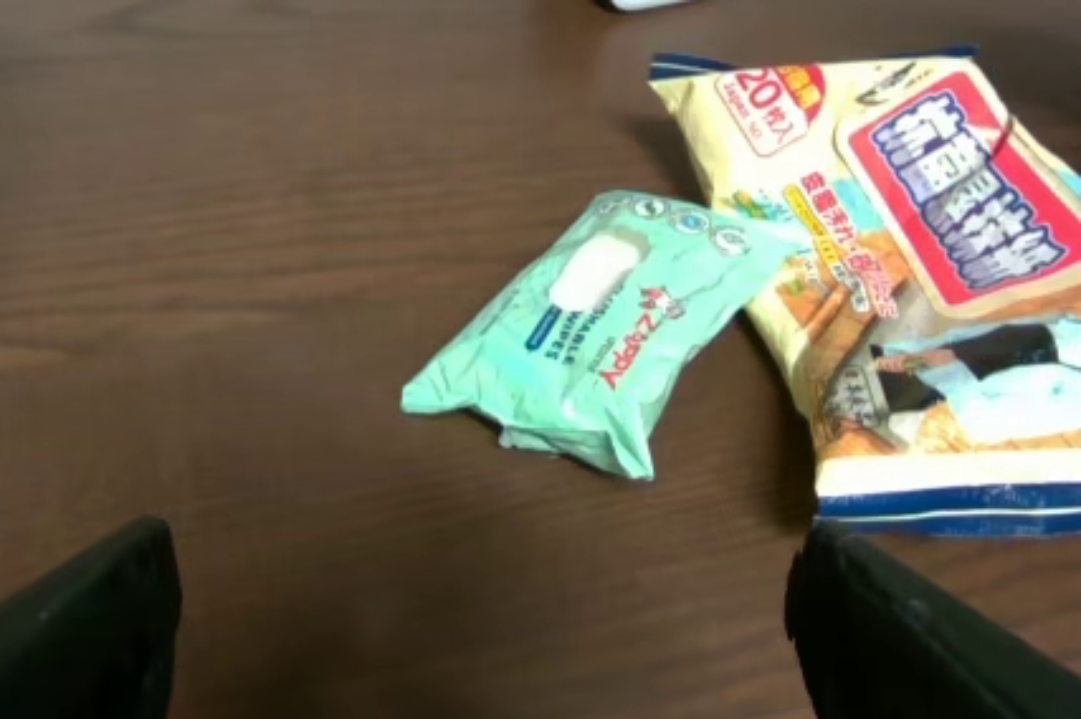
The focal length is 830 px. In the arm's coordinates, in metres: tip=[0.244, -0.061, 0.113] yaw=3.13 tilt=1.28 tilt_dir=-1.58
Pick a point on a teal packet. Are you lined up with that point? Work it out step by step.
Teal packet: at (565, 360)
Where the gripper would land, going straight down: below the picture
Gap right in the picture: about 0.028 m
Gap up in the picture: about 0.117 m
Picture right, in the arm's axes = (cos(yaw), sin(yaw)) = (cos(3.13), sin(3.13)) = (-1.000, 0.012)
Picture up, in the arm's axes = (-sin(yaw), cos(yaw)) = (-0.012, -1.000)
Move = gap right * picture right + gap up * picture up = 0.028 * (-1.000, 0.012) + 0.117 * (-0.012, -1.000) = (-0.029, -0.117) m
Goal = tip + move = (0.244, -0.061) + (-0.029, -0.117) = (0.215, -0.178) m
Distance to move = sqrt((-0.029)^2 + (-0.117)^2) = 0.121 m
Lined up (within 0.02 m)? 0.121 >= 0.02, so no
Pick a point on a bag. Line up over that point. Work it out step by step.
Bag: at (1034, 401)
Where the gripper would land, going straight down: below the picture
Gap right in the picture: about 0.143 m
Gap up in the picture: about 0.086 m
Picture right, in the arm's axes = (cos(yaw), sin(yaw)) = (cos(3.13), sin(3.13)) = (-1.000, 0.012)
Picture up, in the arm's axes = (-sin(yaw), cos(yaw)) = (-0.012, -1.000)
Move = gap right * picture right + gap up * picture up = 0.143 * (-1.000, 0.012) + 0.086 * (-0.012, -1.000) = (-0.144, -0.084) m
Goal = tip + move = (0.244, -0.061) + (-0.144, -0.084) = (0.100, -0.145) m
Distance to move = sqrt((-0.144)^2 + (-0.084)^2) = 0.167 m
Already lined up (within 0.02 m)? 0.167 >= 0.02, so no
